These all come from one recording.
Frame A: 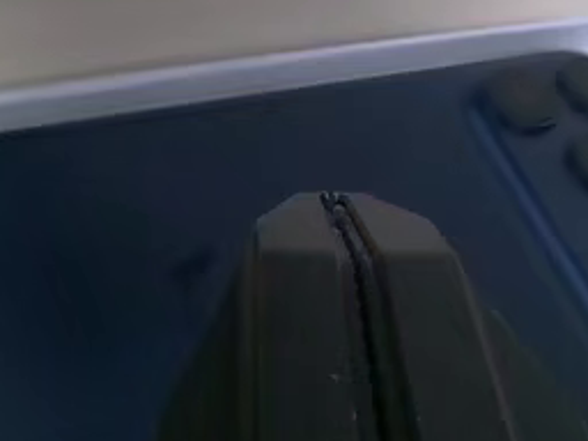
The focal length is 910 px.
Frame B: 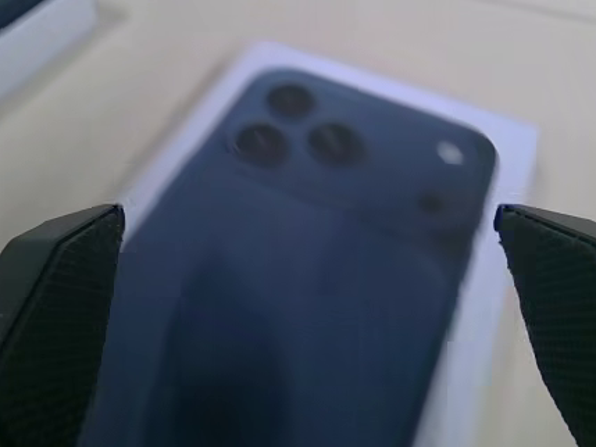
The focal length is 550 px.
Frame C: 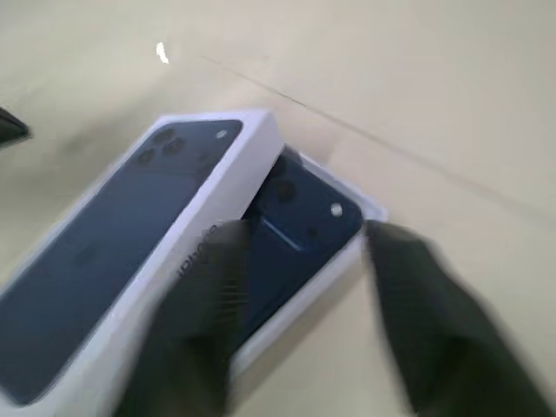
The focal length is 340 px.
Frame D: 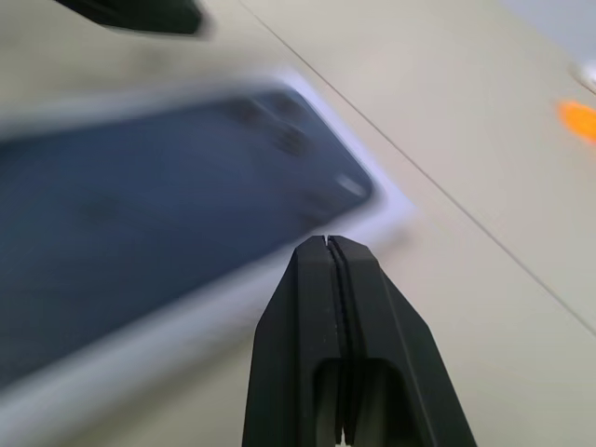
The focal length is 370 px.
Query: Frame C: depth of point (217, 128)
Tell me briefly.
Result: 0.185 m.
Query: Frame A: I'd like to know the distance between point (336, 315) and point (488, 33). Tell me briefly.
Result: approx 0.143 m
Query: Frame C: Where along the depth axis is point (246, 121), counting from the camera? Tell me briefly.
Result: Approximately 0.177 m.
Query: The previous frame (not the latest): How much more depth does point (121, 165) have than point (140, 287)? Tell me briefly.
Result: Something like 0.073 m.
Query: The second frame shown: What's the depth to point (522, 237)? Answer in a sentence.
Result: I'd say 0.099 m.
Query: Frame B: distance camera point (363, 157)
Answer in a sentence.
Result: The camera is 0.166 m from point (363, 157).
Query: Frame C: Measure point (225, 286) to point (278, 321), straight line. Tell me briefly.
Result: About 0.092 m.
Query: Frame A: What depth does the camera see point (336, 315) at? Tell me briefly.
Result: Maybe 0.071 m.
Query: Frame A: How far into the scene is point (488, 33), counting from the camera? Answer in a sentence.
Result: I'd estimate 0.200 m.
